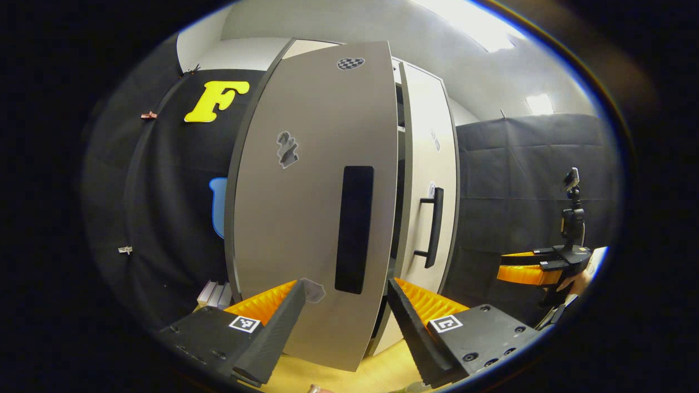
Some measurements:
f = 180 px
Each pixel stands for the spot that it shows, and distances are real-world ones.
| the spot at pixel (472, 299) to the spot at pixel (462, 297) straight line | 91 mm |
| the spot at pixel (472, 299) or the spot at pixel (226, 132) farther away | The spot at pixel (472, 299) |
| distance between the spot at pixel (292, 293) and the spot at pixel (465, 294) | 1289 mm |
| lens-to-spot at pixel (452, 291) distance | 940 mm |
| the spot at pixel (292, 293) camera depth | 117 mm |
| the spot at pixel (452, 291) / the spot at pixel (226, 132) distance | 1715 mm |
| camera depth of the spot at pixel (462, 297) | 856 mm |
